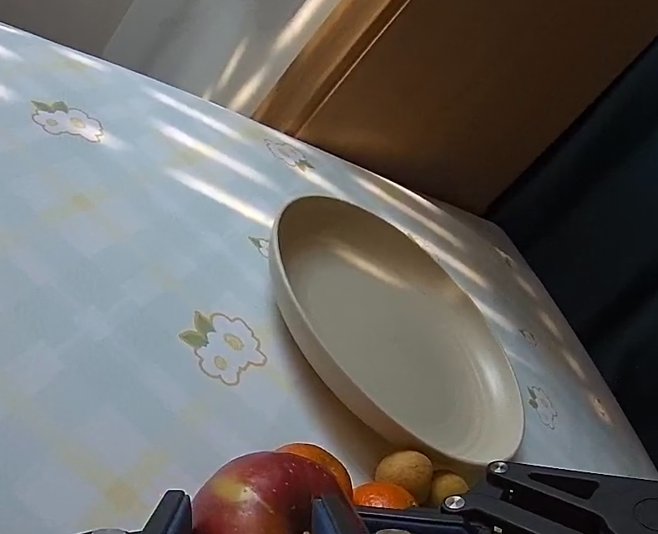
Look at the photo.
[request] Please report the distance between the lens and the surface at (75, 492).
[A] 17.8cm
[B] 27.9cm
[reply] [A]
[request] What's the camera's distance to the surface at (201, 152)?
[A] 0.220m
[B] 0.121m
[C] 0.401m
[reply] [C]
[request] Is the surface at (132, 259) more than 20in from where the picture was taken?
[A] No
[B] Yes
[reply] [A]
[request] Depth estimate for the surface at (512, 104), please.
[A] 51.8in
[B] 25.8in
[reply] [B]
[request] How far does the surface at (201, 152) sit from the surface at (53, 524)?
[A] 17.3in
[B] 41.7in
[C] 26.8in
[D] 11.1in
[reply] [D]
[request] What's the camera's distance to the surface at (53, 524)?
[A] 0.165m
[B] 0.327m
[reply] [A]
